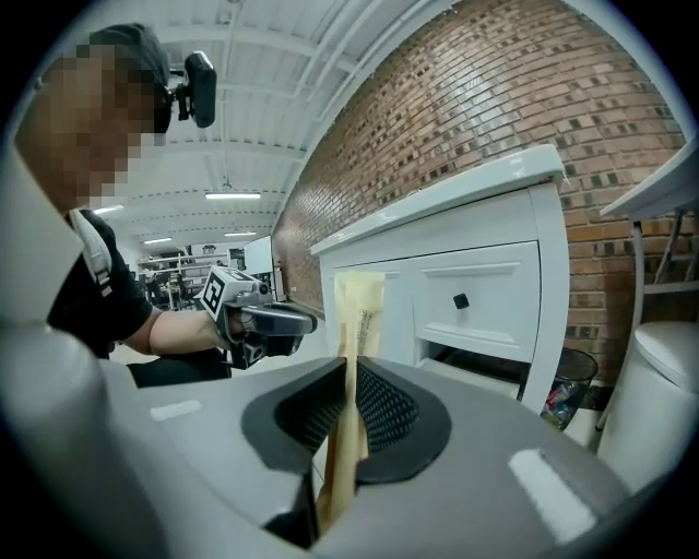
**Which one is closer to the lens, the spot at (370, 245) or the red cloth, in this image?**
red cloth not visible

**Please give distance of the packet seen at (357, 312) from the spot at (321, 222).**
2.10 m

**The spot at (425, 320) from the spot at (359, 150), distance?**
1.49 m

